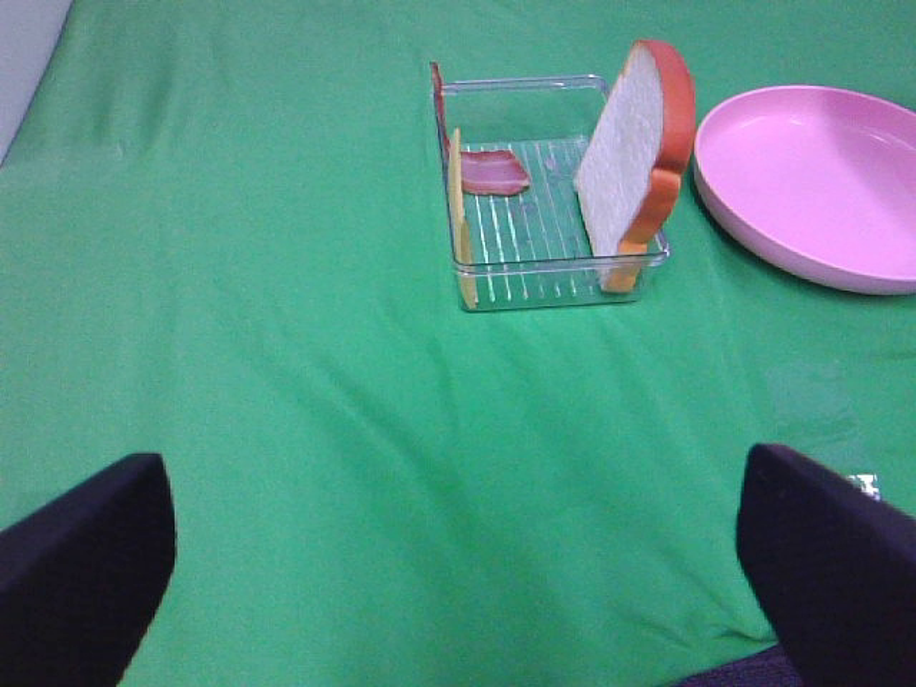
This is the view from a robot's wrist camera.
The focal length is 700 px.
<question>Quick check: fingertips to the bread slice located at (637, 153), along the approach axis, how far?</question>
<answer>approx. 32.0 cm</answer>
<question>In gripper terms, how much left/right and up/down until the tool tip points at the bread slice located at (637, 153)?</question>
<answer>right: 11.2 cm and up: 1.1 cm</answer>
